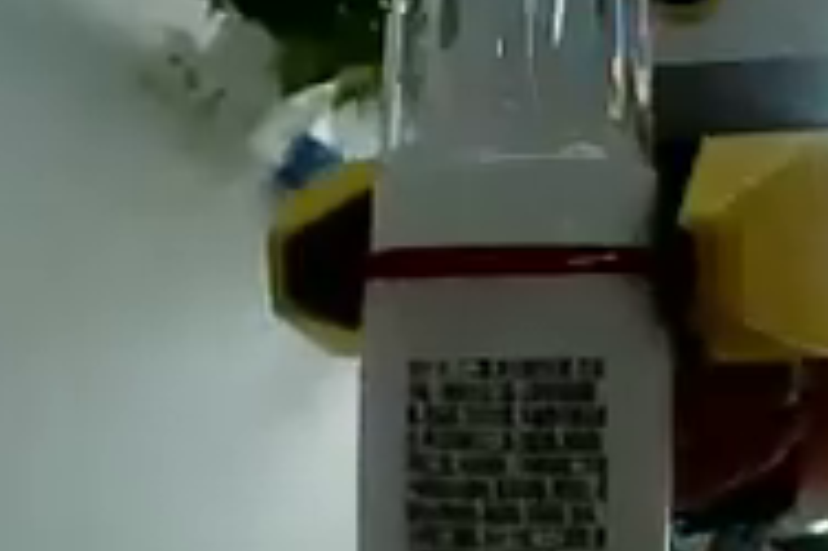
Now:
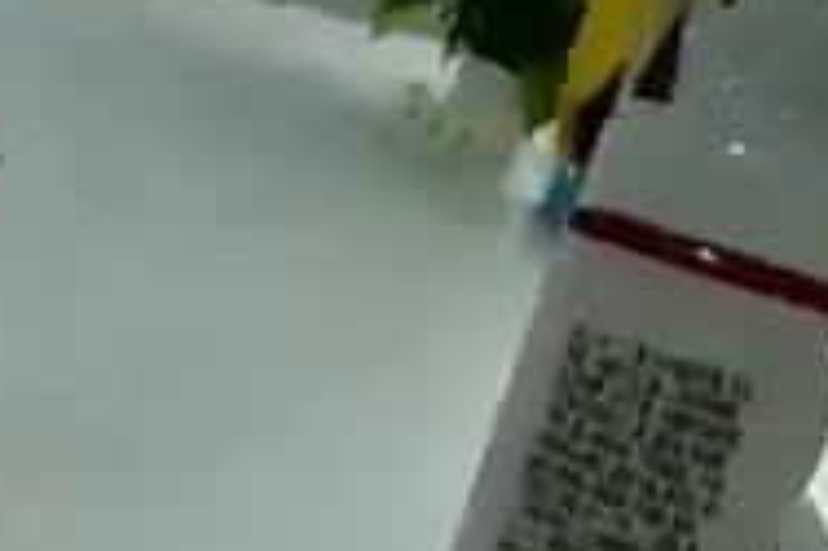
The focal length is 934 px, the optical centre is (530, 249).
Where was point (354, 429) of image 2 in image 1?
[127, 366]
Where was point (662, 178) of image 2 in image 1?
moved
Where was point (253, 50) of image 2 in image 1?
out of view
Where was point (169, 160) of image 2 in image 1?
out of view
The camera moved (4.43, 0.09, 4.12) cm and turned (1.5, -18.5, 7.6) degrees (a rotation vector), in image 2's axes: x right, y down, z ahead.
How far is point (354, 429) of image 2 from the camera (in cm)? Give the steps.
Same point in image 1: (127, 366)
Lens distortion: too large to triangulate
Depth ≈ 48.8 cm
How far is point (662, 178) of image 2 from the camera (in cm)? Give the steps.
Same point in image 1: it moved, so can't triangulate
Depth ≈ 7.7 cm
